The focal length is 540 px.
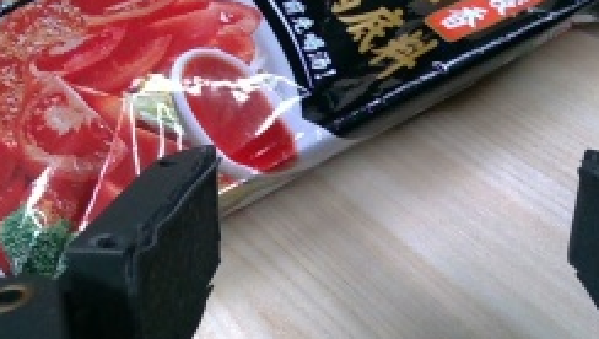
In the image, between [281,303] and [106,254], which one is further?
[281,303]

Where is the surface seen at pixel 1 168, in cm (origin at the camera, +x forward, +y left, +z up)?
(15.0, 8.0, 0.1)

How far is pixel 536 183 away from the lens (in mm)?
140

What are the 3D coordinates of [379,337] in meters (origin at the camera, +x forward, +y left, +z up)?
(0.135, -0.020, -0.042)

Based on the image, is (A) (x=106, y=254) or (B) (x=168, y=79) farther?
(B) (x=168, y=79)

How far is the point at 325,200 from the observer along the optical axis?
0.158 m

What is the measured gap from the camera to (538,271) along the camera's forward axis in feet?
0.426

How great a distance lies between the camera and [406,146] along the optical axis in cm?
15.8

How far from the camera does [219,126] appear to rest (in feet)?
0.476

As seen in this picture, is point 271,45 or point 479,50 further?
point 271,45

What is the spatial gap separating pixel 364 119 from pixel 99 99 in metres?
0.074

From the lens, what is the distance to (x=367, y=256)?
5.76 inches

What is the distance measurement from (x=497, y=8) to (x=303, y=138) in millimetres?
64

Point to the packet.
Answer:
[315,30]

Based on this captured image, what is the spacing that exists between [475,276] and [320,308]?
41mm

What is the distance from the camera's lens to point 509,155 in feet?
0.480

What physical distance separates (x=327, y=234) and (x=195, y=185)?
7.3cm

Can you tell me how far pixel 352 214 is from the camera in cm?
15.4
